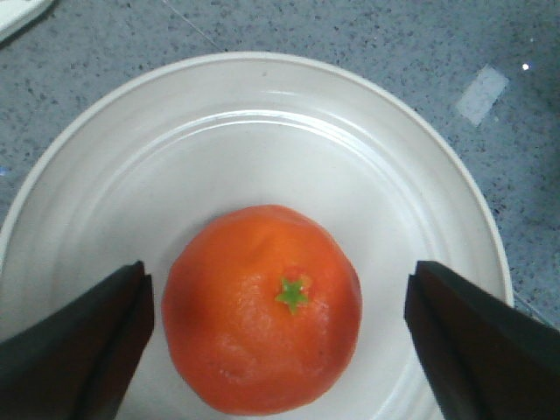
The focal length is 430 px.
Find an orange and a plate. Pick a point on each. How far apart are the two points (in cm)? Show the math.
Orange: at (261, 304), depth ≈ 12.6 cm
Plate: at (208, 136), depth ≈ 19.5 cm
Offset in the image plane ≈ 6.4 cm
Depth offset = 19.5 − 12.6 = 6.9 cm
Total distance = √(offset in the image plane² + depth offset²) = √(6.4² + 6.9²) = 9.4 cm
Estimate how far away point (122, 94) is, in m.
0.168
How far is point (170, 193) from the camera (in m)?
0.188
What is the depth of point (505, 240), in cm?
21.6
